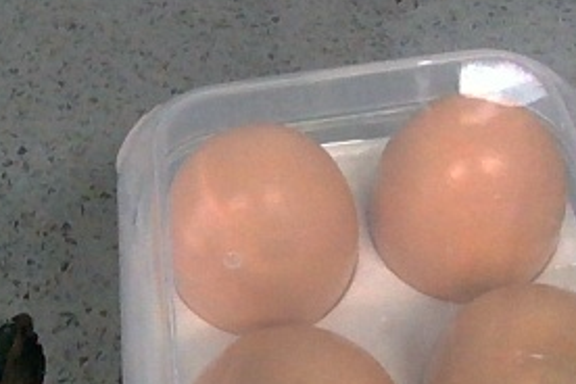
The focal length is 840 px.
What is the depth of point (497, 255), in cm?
16.0
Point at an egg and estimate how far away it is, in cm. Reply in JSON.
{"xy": [466, 211], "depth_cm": 16.0}
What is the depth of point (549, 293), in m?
0.14
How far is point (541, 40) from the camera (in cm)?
26.7
